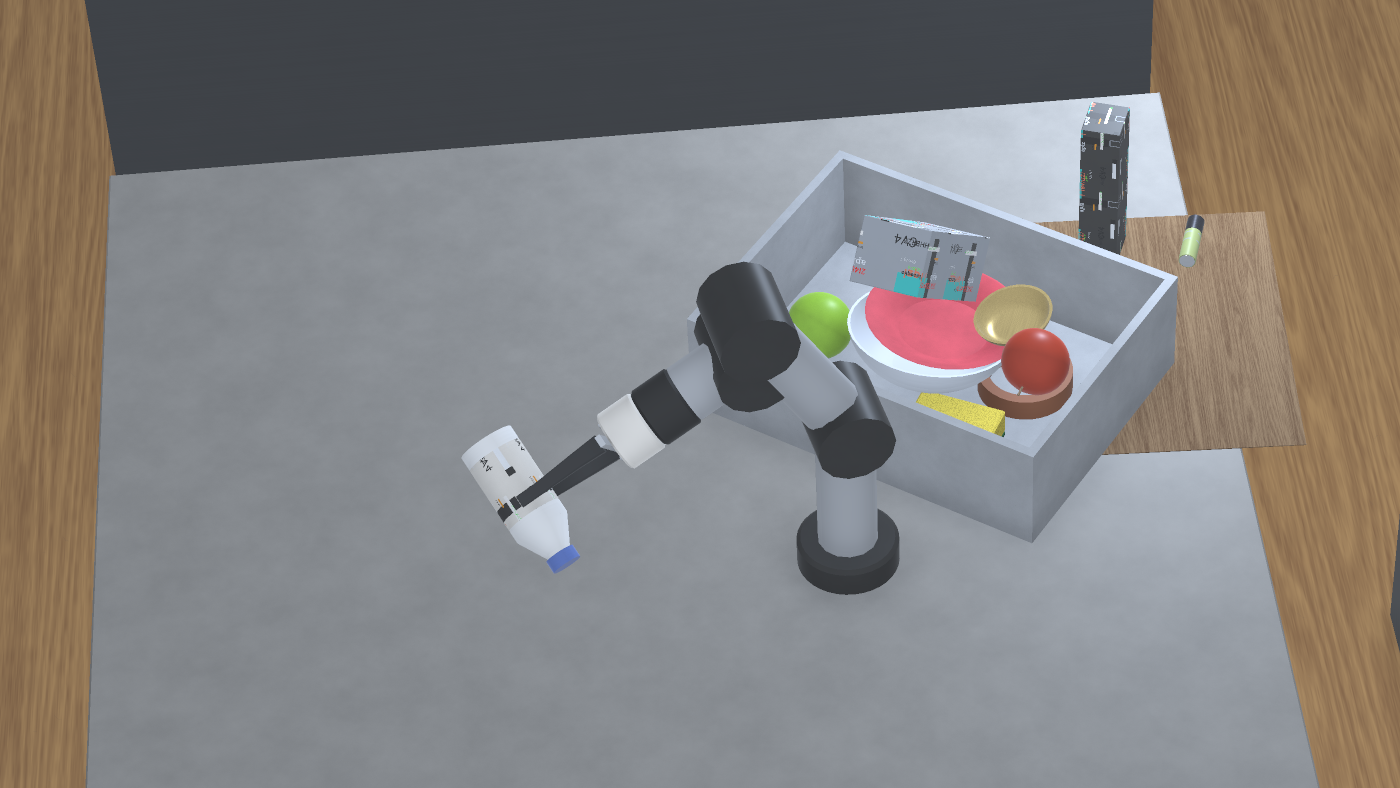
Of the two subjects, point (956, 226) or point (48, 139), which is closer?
point (956, 226)

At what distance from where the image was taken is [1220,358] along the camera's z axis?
4.544 meters

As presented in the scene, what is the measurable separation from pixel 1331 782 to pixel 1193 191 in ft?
3.564

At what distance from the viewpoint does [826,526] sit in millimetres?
4296

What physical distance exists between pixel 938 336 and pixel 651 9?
619 millimetres

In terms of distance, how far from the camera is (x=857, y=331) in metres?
4.498

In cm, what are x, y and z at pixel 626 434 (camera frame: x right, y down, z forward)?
(-6.9, 3.8, 414.0)

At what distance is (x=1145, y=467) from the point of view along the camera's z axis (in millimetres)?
4435

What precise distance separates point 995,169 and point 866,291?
0.242 metres

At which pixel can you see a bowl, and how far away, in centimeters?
(1012, 312), 448.7 centimeters

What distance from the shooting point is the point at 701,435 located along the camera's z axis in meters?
4.496

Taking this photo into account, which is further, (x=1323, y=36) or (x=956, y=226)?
(x=1323, y=36)

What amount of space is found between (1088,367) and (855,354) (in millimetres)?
242

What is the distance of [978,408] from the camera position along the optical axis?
14.607 feet

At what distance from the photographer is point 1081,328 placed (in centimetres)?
457.3

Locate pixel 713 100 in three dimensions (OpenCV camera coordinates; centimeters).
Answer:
(1.5, -33.2, 498.1)

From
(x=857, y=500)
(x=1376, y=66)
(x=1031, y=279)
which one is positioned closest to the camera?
(x=857, y=500)

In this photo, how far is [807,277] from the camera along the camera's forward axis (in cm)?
464.2
